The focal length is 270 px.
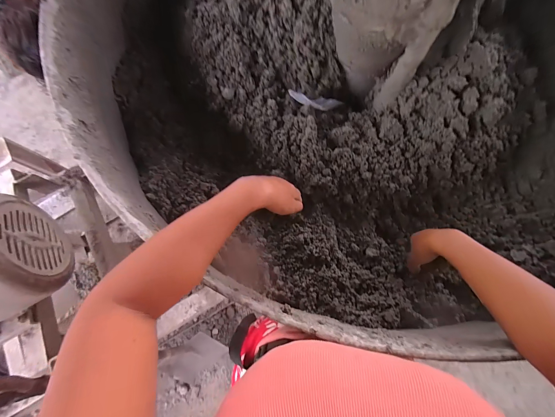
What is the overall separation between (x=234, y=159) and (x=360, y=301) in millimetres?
421

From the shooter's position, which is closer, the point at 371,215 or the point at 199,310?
the point at 371,215

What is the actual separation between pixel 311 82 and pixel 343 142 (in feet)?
0.609

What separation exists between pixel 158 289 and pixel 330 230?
1.251 ft

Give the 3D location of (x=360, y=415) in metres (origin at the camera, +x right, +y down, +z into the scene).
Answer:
(0.064, 0.160, 0.207)

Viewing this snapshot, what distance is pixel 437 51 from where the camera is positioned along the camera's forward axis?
0.613 meters

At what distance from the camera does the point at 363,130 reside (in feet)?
2.053

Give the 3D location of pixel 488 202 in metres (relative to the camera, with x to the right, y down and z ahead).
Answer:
(0.480, -0.013, 0.609)

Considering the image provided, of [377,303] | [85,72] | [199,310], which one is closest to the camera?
[377,303]

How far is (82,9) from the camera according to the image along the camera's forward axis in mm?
585

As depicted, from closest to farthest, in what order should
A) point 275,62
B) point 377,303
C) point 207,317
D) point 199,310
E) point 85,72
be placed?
point 377,303 < point 85,72 < point 275,62 < point 199,310 < point 207,317

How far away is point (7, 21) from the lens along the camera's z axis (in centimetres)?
71.2

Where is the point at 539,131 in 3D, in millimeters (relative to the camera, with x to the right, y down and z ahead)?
(626, -184, 638)

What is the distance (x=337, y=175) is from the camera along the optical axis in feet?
1.966

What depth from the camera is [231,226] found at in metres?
0.350

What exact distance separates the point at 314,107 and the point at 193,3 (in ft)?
1.389

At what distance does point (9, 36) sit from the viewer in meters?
0.722

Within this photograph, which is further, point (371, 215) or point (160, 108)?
point (160, 108)

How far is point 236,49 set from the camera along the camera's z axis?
0.636 metres

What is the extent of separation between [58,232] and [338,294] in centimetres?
70.1

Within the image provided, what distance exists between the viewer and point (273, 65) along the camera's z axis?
66.6 cm

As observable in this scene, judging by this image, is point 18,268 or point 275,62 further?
point 275,62

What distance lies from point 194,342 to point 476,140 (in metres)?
1.228
